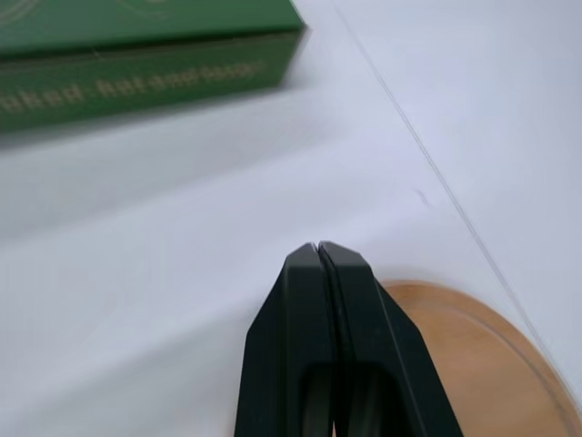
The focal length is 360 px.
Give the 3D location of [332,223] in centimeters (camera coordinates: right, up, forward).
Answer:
(2.4, -0.2, 21.0)

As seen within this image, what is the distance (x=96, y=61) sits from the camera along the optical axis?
0.146 m

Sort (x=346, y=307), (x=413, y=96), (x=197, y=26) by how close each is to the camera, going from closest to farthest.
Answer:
(x=346, y=307)
(x=197, y=26)
(x=413, y=96)

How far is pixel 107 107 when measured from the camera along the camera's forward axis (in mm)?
172

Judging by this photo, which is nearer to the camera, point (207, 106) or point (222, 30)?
point (222, 30)

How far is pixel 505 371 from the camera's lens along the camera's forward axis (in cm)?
19.4

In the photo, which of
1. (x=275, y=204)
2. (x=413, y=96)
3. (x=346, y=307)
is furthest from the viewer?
(x=413, y=96)

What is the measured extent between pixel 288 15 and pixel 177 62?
6.2 centimetres

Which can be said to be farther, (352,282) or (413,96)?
(413,96)

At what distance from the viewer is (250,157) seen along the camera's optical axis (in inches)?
8.18

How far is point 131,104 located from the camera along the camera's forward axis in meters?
0.177

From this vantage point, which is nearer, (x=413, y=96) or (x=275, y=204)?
(x=275, y=204)

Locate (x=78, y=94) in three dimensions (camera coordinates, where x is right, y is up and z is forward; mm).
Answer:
(-95, 56, 157)

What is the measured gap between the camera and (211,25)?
16.1 centimetres

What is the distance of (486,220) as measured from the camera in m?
0.242

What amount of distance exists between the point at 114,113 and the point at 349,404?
0.176 metres

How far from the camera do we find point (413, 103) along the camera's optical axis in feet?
0.848

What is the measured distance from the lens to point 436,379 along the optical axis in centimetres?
6.0

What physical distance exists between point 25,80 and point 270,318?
14.5 centimetres

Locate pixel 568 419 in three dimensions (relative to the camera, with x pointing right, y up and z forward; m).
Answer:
(0.154, -0.111, 0.195)

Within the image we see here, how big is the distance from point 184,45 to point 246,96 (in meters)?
0.063

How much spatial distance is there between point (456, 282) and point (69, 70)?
0.760 feet

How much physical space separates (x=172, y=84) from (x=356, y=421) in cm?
17.0
